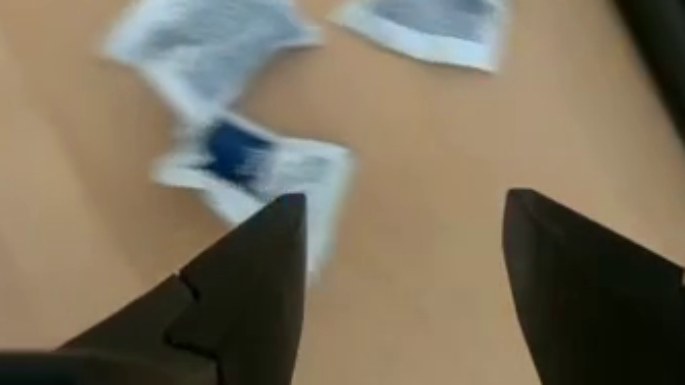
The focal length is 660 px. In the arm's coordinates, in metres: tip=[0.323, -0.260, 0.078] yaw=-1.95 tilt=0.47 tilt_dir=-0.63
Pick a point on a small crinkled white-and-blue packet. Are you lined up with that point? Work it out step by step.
Small crinkled white-and-blue packet: at (243, 163)
Where the gripper would land: (340, 196)
Offset right in the image ~ -0.026 m
Offset up in the image ~ 0.009 m
Image right, in the arm's axes = (cos(yaw), sin(yaw)) = (cos(-1.95), sin(-1.95)) = (-0.370, -0.929)
Image up, in the arm's axes = (-sin(yaw), cos(yaw)) = (0.929, -0.370)
Move = offset right * image right + offset up * image up = -0.026 * (-0.370, -0.929) + 0.009 * (0.929, -0.370) = (0.018, 0.021) m
Goal = tip + move = (0.323, -0.260) + (0.018, 0.021) = (0.341, -0.239) m
Length of the move = sqrt(0.018**2 + 0.021**2) = 0.028 m
Lined up (within 0.02 m)? 0.028 >= 0.02, so no
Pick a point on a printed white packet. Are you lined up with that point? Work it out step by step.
Printed white packet: at (198, 35)
Where the gripper would land: (340, 196)
Offset right in the image ~ -0.038 m
Offset up in the image ~ 0.042 m
Image right, in the arm's axes = (cos(yaw), sin(yaw)) = (cos(-1.95), sin(-1.95)) = (-0.370, -0.929)
Image up, in the arm's axes = (-sin(yaw), cos(yaw)) = (0.929, -0.370)
Move = offset right * image right + offset up * image up = -0.038 * (-0.370, -0.929) + 0.042 * (0.929, -0.370) = (0.053, 0.020) m
Goal = tip + move = (0.323, -0.260) + (0.053, 0.020) = (0.376, -0.240) m
Length of the move = sqrt(0.053**2 + 0.020**2) = 0.057 m
Lined up (within 0.02 m)? 0.057 >= 0.02, so no
